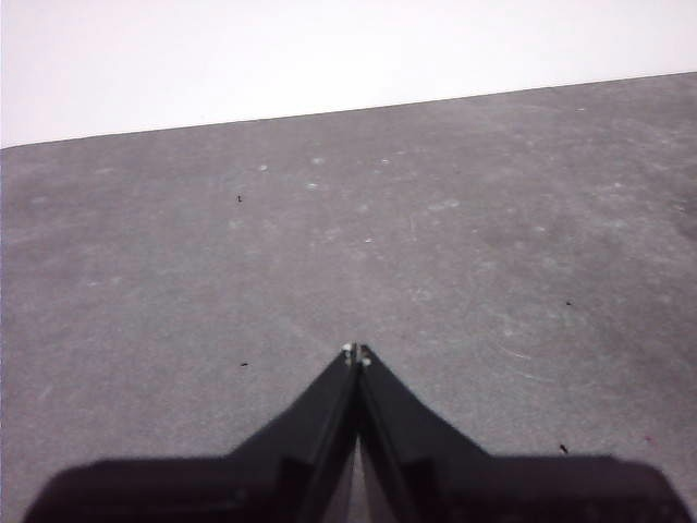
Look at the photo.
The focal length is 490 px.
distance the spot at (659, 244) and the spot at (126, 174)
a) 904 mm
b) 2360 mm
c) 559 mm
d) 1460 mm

c

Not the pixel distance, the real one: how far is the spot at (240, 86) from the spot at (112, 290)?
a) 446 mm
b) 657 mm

a

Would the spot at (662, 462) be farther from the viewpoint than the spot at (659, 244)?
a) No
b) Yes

a

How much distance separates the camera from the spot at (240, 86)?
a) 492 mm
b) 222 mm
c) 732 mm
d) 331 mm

c

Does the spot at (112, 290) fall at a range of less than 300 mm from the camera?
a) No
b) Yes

a

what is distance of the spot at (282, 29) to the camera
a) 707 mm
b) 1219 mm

a

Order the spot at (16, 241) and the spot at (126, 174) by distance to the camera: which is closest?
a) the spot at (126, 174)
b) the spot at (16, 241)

b

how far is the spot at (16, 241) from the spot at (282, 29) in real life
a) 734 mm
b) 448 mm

b

